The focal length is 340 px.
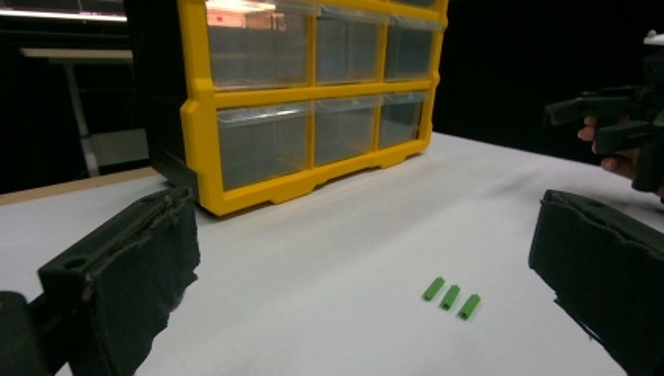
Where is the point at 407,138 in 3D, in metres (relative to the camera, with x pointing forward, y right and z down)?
(0.548, 0.122, -0.080)

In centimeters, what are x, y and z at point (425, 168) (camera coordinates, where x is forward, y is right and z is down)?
(50.6, 13.8, -3.0)

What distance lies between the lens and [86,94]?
4.670ft

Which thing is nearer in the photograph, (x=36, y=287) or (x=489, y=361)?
(x=489, y=361)

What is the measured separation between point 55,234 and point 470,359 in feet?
1.120

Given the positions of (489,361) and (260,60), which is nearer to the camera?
(489,361)

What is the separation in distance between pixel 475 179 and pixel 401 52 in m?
0.202

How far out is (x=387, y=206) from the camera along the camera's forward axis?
0.381 meters

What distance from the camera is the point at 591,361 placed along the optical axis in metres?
0.199

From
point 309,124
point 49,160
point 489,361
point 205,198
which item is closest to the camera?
point 489,361

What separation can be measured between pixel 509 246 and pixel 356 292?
0.530ft

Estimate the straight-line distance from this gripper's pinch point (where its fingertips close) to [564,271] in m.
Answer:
0.058

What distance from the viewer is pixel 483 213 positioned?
37.2cm

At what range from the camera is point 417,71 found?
0.504m

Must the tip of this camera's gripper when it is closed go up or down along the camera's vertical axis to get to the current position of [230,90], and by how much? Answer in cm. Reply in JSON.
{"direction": "up", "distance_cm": 9.7}

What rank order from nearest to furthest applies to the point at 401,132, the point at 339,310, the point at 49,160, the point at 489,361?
the point at 489,361
the point at 339,310
the point at 401,132
the point at 49,160

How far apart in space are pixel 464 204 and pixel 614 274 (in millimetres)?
336

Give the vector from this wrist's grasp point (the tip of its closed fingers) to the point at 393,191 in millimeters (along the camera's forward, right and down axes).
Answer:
(307, 67, -3)

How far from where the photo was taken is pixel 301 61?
0.355 m

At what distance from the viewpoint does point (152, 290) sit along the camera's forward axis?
7.4cm

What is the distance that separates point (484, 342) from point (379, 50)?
353 mm

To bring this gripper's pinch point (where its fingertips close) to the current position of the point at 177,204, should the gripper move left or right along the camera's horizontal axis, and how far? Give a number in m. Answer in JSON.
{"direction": "left", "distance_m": 0.049}

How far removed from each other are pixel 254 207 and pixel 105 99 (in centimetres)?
149.9

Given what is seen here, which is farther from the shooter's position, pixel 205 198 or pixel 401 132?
pixel 401 132

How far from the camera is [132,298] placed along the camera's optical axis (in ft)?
0.221

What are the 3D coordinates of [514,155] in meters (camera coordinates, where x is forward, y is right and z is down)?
(0.581, 0.313, -0.056)

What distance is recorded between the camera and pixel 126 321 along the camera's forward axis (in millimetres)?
65
